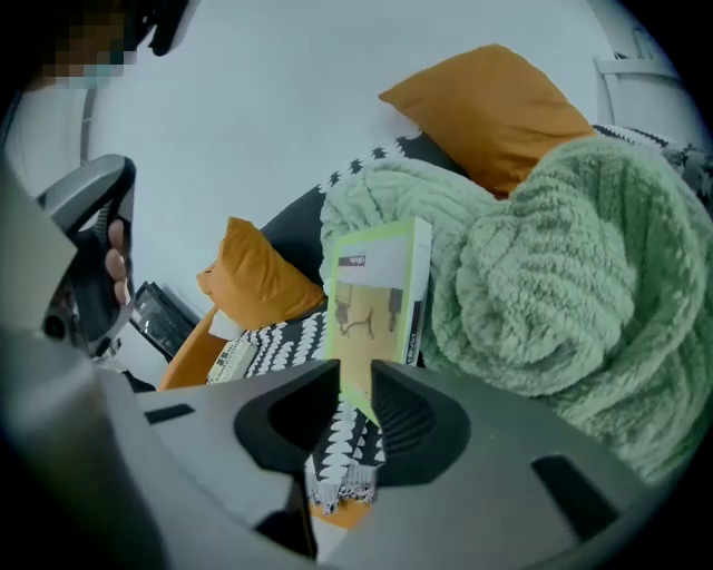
Query: How far away from the viewer does the point at (289, 242) sit?
A) 11.6 cm B) 5.5 cm C) 52.0 cm D) 24.6 cm
Result: C) 52.0 cm
Query: How far away from the viewer does the point at (439, 272) sit?
A) 30.8 cm B) 7.2 cm C) 14.8 cm D) 63.9 cm
Result: C) 14.8 cm
Query: How far away from the viewer does the point at (221, 267) sit?
A) 60.1 cm B) 32.9 cm C) 9.9 cm D) 18.0 cm
Result: B) 32.9 cm
